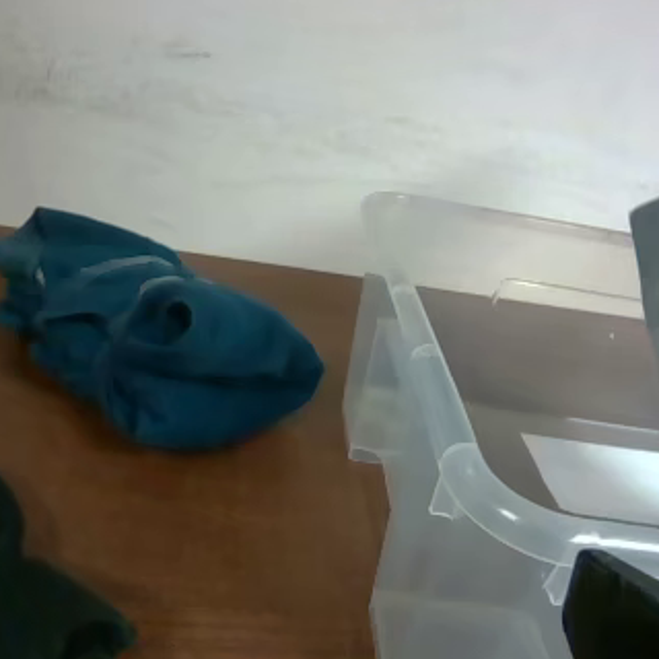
Along the tool's pointing axis, how far past the tip is the garment located at (192,363)? I need it in mm. 251 millimeters.
Along the approach direction, how far is the container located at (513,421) past the fingertips? I need it in mm. 314 millimeters.
sideways move needed to align with the garment located at (192,363)? I need it in mm. Left 30 millimeters.
Need the left-right offset of the container wrt the fingertips. I need it in mm. Right 179 millimeters.
